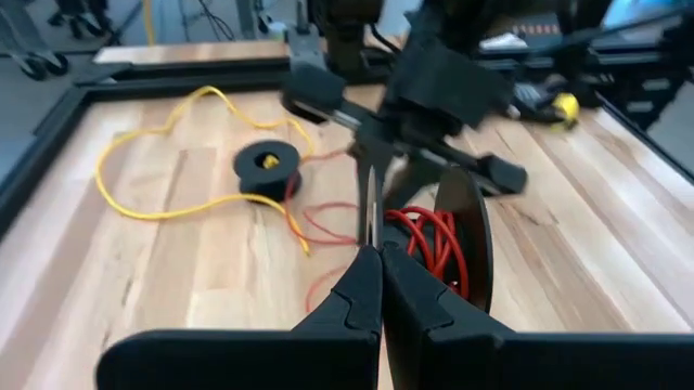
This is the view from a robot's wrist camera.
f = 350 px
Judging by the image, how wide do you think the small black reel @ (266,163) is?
Probably around 6.2 centimeters.
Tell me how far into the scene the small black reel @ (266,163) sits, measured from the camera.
The small black reel @ (266,163) sits about 36.9 centimeters away.
